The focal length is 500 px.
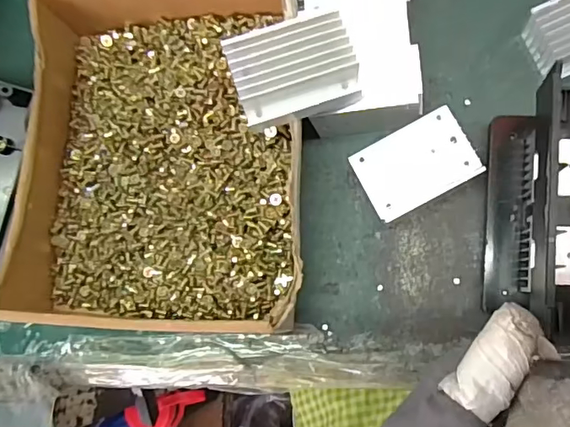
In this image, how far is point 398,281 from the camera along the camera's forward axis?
0.309 meters

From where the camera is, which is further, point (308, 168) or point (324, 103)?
point (308, 168)

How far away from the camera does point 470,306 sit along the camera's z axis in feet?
0.975

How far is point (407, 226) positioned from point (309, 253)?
0.066m

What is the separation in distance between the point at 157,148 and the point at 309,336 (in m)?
0.161

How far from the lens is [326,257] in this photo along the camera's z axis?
12.73 inches

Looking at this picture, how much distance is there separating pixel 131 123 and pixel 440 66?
0.209m

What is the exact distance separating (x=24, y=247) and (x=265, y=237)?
0.490 feet

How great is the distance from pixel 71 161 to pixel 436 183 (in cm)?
24.4

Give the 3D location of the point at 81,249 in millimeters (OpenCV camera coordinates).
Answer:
(-134, 25, 346)

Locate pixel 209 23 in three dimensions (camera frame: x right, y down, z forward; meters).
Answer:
(-0.049, -0.127, 0.348)

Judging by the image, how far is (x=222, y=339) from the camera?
0.329m

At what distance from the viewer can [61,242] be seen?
0.352 m

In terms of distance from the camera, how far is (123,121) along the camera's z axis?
0.350 meters

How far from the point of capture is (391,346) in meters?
0.304

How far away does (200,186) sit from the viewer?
1.099 feet

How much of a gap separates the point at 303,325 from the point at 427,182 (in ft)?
0.394

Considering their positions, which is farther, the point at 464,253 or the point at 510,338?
the point at 464,253

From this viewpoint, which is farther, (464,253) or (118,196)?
(118,196)

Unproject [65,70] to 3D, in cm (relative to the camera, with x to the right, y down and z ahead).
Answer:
(-15.0, -9.8, 36.8)

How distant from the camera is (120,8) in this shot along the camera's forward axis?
350 mm

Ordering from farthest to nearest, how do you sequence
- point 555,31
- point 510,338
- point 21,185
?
point 21,185 > point 555,31 > point 510,338

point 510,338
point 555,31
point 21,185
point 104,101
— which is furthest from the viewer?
point 104,101
